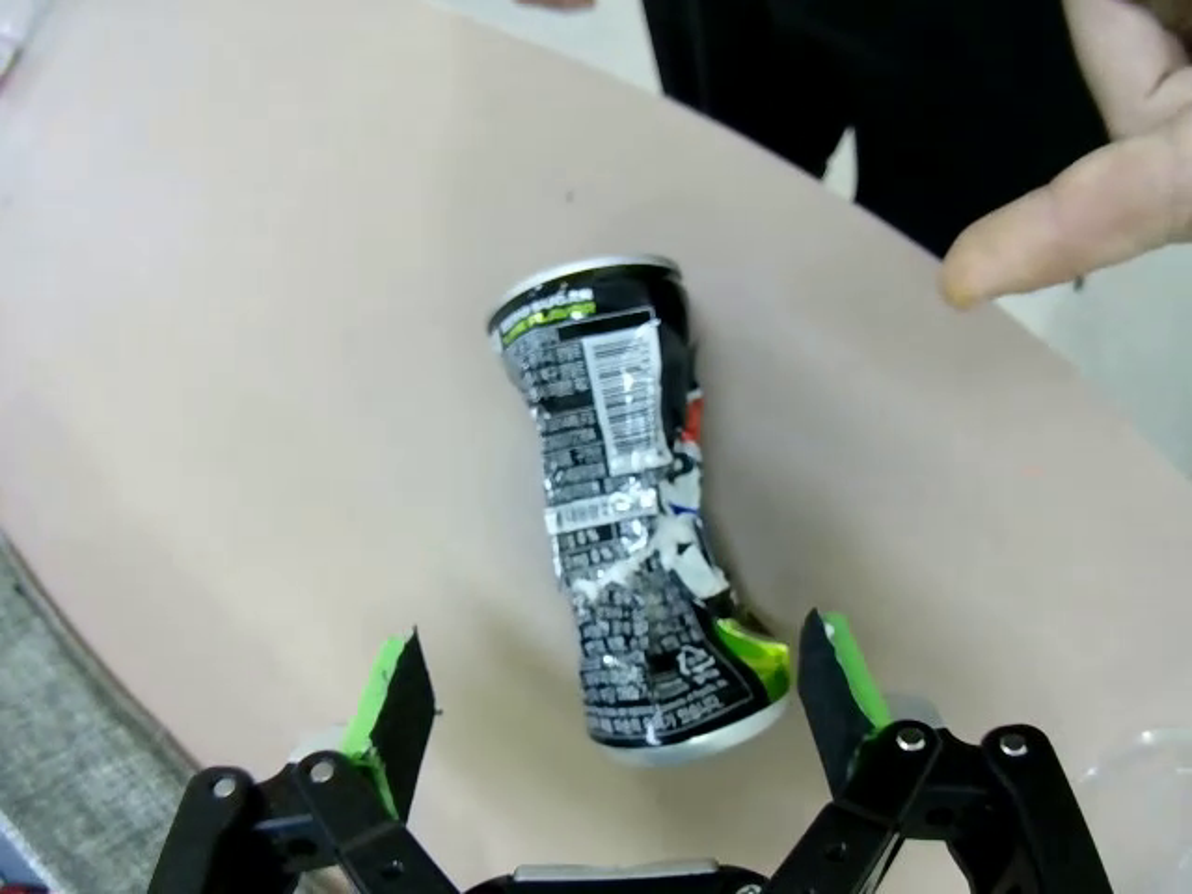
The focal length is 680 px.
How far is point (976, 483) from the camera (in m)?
0.177
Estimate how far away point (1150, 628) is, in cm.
16.4
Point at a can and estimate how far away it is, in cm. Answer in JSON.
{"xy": [684, 680], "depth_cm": 14.0}
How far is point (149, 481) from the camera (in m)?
0.213
